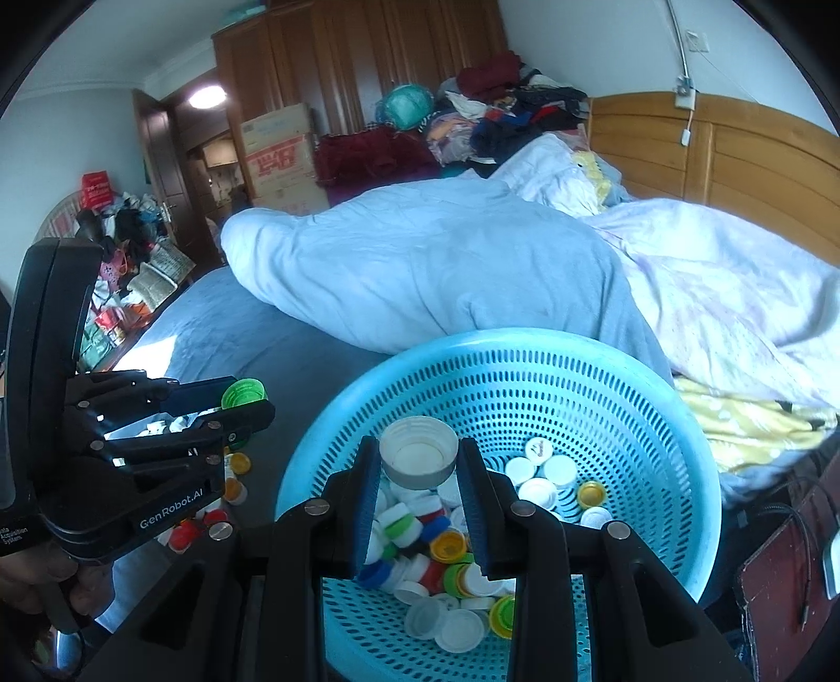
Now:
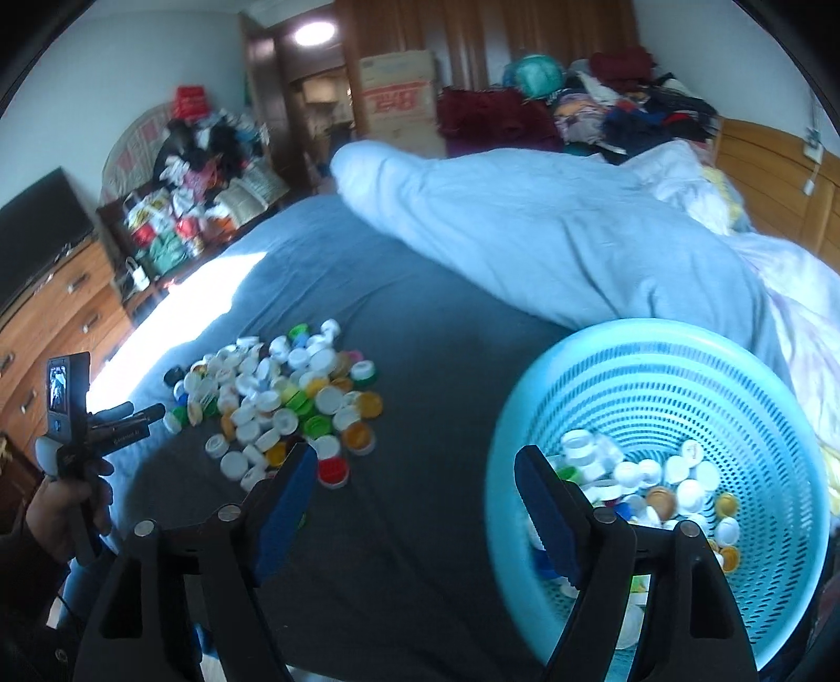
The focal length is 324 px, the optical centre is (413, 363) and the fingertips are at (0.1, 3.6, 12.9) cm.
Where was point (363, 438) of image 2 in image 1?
[235, 491]
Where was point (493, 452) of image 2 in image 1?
[285, 478]
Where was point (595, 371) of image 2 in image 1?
[410, 394]
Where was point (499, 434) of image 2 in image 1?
[296, 467]
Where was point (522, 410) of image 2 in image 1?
[319, 445]
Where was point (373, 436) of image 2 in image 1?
[243, 488]
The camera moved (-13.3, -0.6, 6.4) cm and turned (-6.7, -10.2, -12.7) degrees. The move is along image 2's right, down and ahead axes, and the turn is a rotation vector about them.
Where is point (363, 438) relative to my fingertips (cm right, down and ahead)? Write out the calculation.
Same point in image 1: (235, 491)
Lens distortion: too large to triangulate
Estimated depth ≈ 33.0 cm
Right of the camera ≈ -5.2 cm
Down from the camera ≈ 7.9 cm
Offset = (right, down, depth) − fingertips = (-5.2, 7.9, 33.0) − (0.1, 3.6, 12.9) = (-5.3, 4.3, 20.1) cm
Between the fingers? no
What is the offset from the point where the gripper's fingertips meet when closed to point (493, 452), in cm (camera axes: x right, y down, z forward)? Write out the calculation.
Same point in image 1: (285, 478)
Lens distortion: too large to triangulate
Estimated depth ≈ 20.6 cm
Right of the camera ≈ 5.4 cm
Down from the camera ≈ 6.0 cm
Offset = (right, down, depth) − fingertips = (5.4, 6.0, 20.6) − (0.1, 3.6, 12.9) = (5.3, 2.4, 7.7) cm
Between the fingers? no
